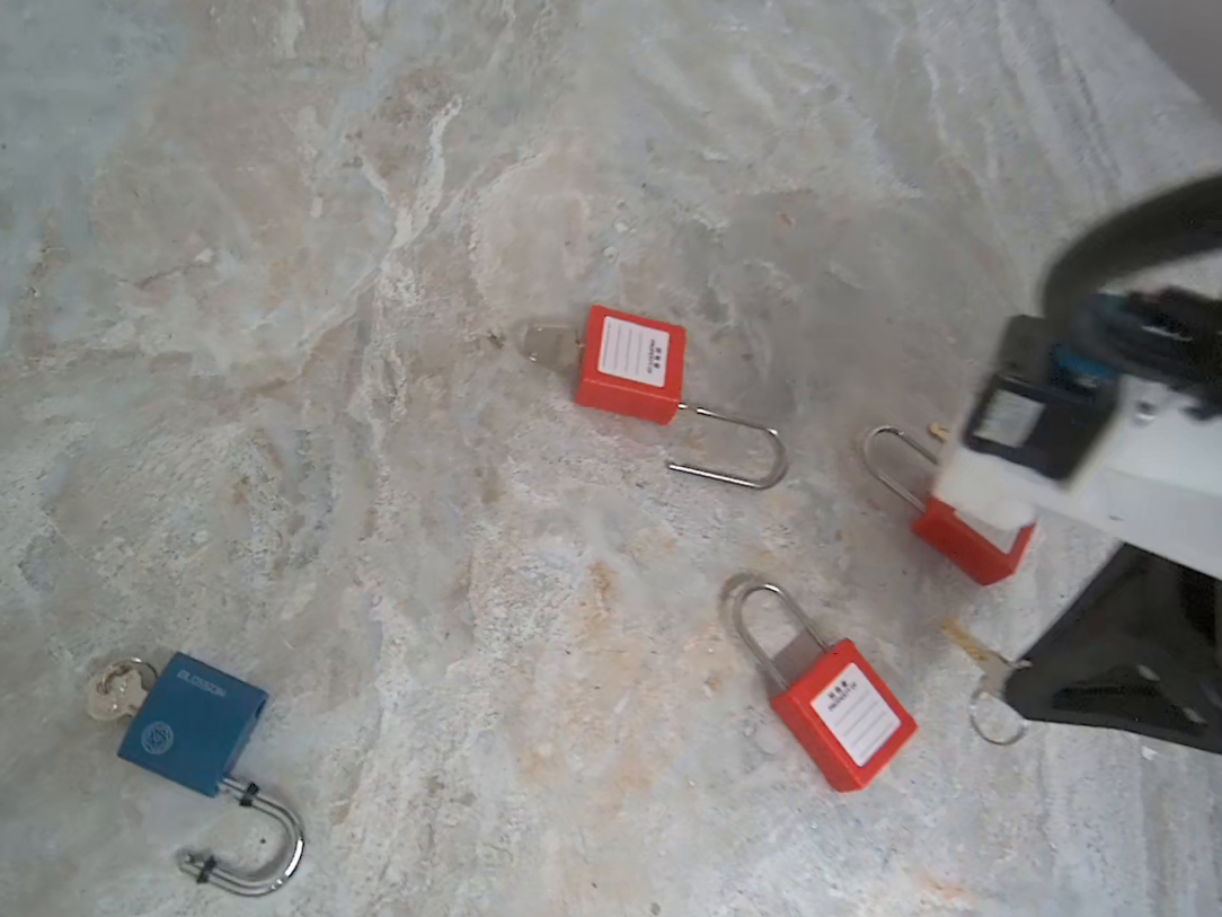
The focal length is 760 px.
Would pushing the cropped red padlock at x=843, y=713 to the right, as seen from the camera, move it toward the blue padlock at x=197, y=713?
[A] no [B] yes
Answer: A
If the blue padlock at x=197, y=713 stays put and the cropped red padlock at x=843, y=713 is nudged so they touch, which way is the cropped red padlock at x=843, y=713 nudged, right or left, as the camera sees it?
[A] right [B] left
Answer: B
